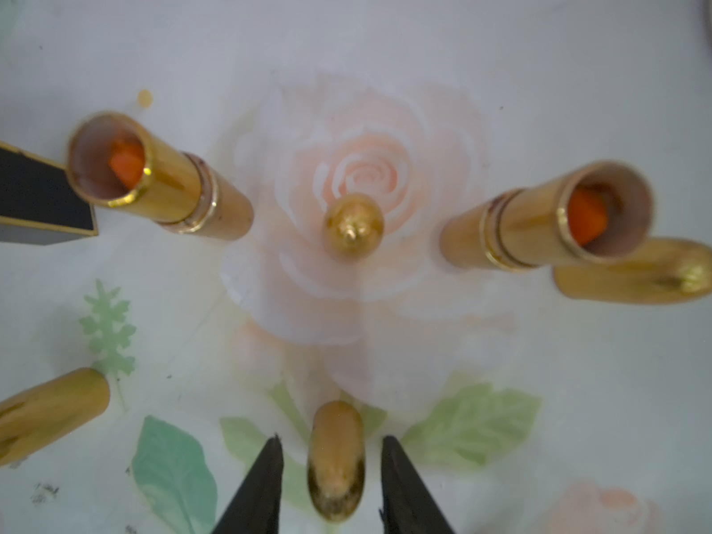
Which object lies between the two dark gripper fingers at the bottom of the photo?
A small gold, rounded cap-like piece lies between them.
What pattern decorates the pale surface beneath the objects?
Pink roses and green leaves
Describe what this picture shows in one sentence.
Two open gold lipstick-like tubes with orange inside and several gold rounded caps sit on a pale floral surface, with two dark gripper fingers at the bottom edge.
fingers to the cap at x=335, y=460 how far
Around 10 millimetres
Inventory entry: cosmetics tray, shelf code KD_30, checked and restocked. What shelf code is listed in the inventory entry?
KD_30
